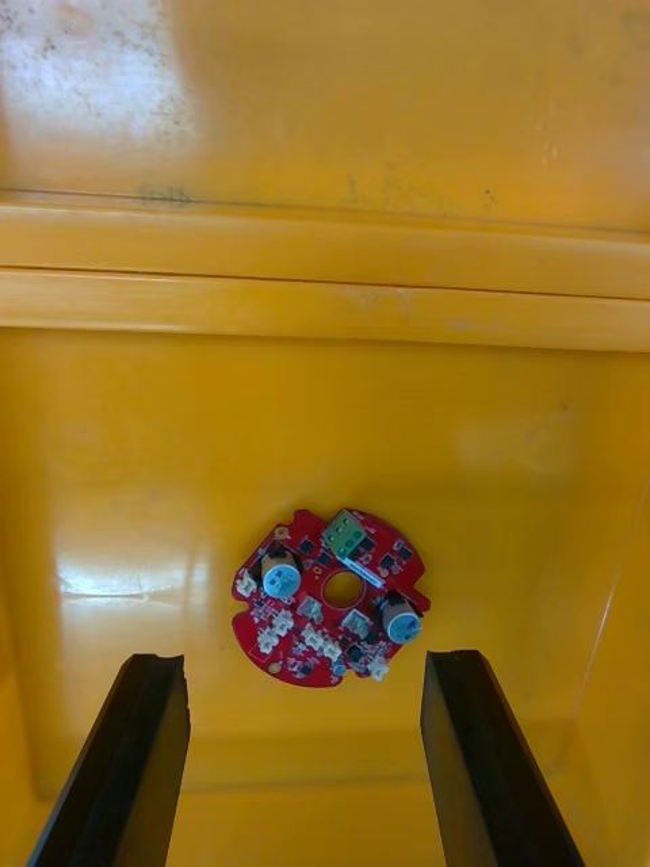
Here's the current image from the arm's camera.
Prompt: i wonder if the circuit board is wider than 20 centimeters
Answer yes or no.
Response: no

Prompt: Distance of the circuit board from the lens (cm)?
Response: 24.9

